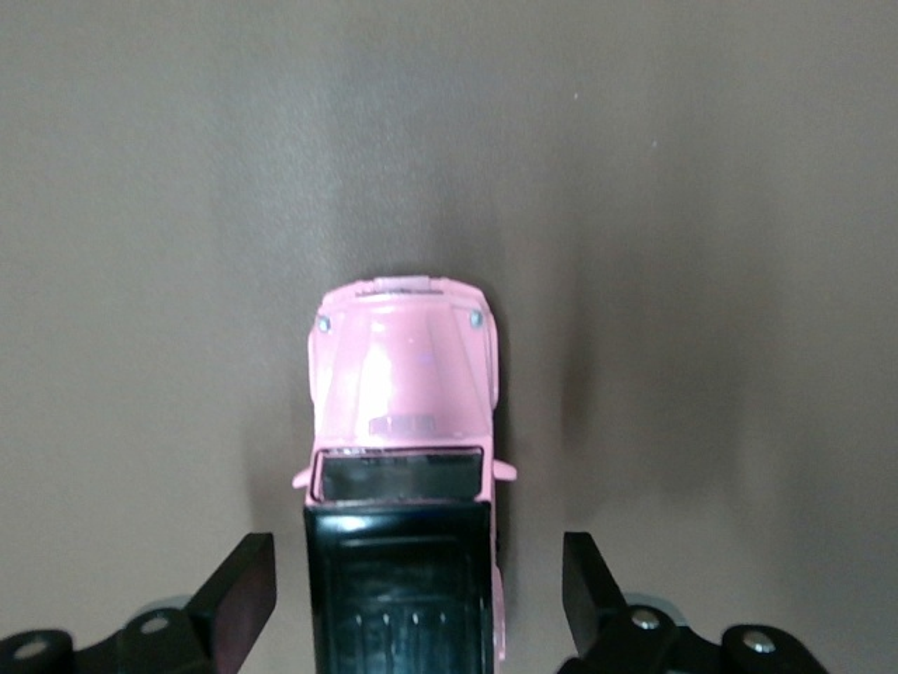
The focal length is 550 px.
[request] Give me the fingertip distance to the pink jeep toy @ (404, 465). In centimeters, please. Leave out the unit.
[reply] 4.5
